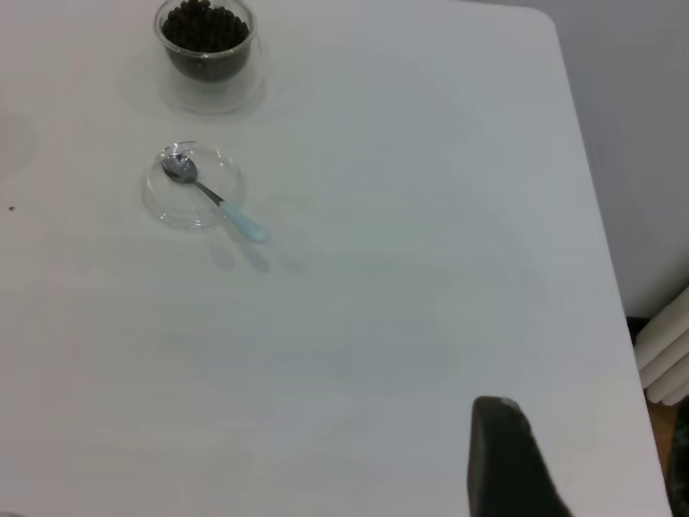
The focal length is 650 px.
### Is the separation between pixel (507, 271) and the camera under 38 inches?
Options: Yes | No
Yes

### What's the 3D distance pixel (404, 322) to pixel (43, 484)?
Options: 7.0 inches | 16.8 inches | 10.8 inches | 26.2 inches
10.8 inches

### Checking: how far is pixel (43, 484) from my camera right now?
Options: 16.9 inches | 8.1 inches | 11.7 inches | 24.3 inches
16.9 inches

